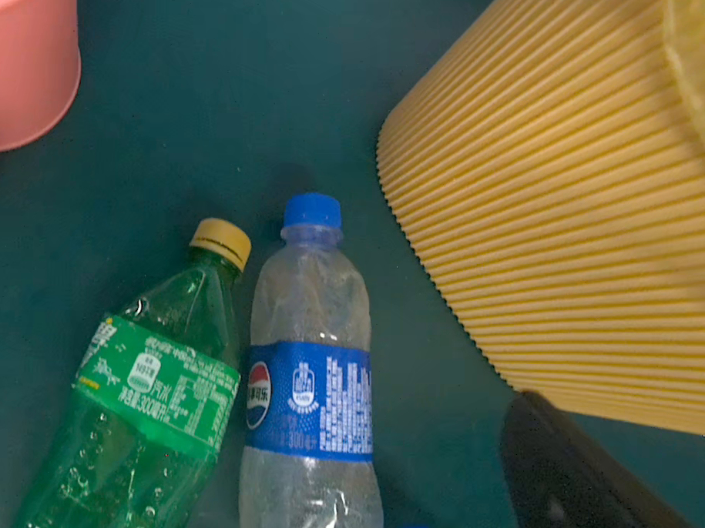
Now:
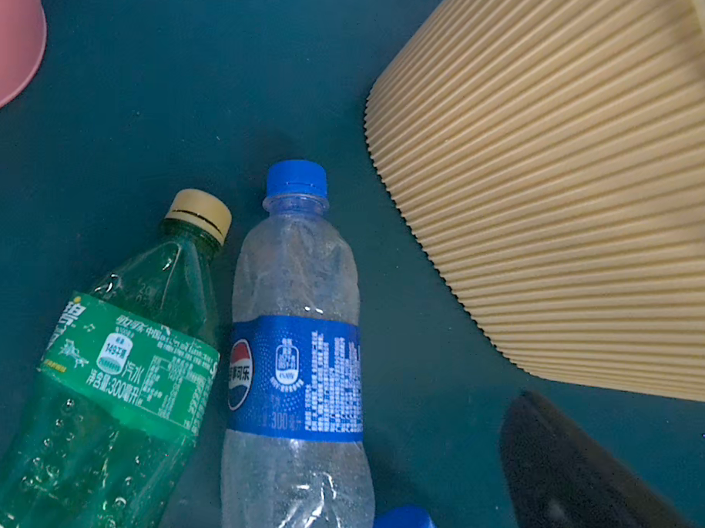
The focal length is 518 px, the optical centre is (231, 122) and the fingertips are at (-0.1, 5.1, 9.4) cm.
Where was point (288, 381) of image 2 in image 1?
[304, 403]
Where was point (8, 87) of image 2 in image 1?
[46, 118]
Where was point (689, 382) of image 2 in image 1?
[677, 413]
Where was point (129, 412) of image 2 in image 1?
[155, 428]
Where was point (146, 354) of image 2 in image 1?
[173, 374]
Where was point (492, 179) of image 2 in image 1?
[497, 217]
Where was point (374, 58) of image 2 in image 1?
[386, 94]
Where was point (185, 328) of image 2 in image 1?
[208, 350]
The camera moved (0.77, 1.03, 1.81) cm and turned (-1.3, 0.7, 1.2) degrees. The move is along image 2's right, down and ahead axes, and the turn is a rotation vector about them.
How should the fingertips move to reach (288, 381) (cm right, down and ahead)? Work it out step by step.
Same point in image 1: (304, 403)
Lens distortion: small
Corrected for the turn = (304, 403) rotated by (1.3, -0.7, -1.2) degrees = (302, 386)
Parallax in x = 302 - 288 = 14 px
Pixels from centre = 302 - 231 = 71 px
Depth = (focal length × move right - pixels from centre × move ahead) / parallax = (518 × 0.77 - 71 × 1.81) / 14 = (398.86 - 128.51) / 14 = 270.35 / 14 = 19.3 cm
Right of the camera ≈ 2.1 cm
Down from the camera ≈ 9.0 cm
Offset = (right, down, depth) - fingertips = (2.1, 9.0, 19.3) - (-0.1, 5.1, 9.4) = (2.2, 3.9, 9.9) cm
Between the fingers? no
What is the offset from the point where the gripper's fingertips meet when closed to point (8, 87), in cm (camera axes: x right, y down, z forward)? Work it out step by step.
Same point in image 1: (46, 118)
Lens distortion: small
Corrected for the turn = (46, 118) rotated by (1.3, -0.7, -1.2) degrees = (39, 110)
Parallax in x = 39 - 8 = 31 px
Pixels from centre = 39 - 231 = -192 px
Depth = (focal length × move right - pixels from centre × move ahead) / parallax = (518 × 0.77 - (-192) × 1.81) / 31 = (398.86 - (-347.52)) / 31 = 746.38 / 31 = 24.1 cm
Right of the camera = (x - centre x) × depth / focal length = (8 - 231) × 24.1 / 518 = -10.4 cm
Down from the camera = (y - centre y) × depth / focal length = (87 - 122) × 24.1 / 518 = -1.6 cm
Offset = (right, down, depth) - fingertips = (-10.4, -1.6, 24.1) - (-0.1, 5.1, 9.4) = (-10.3, -6.7, 14.7) cm
Between the fingers? no
